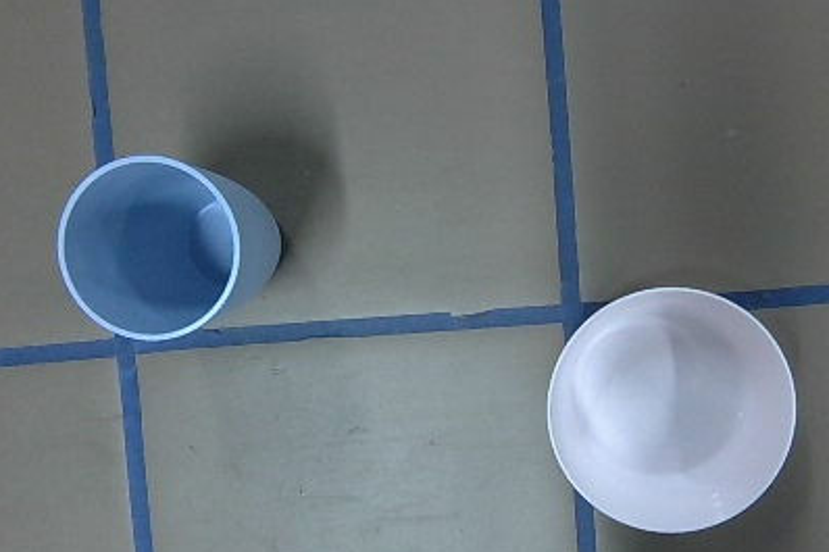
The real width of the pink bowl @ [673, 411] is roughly 122 mm.
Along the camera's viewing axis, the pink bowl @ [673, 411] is 512 mm out.
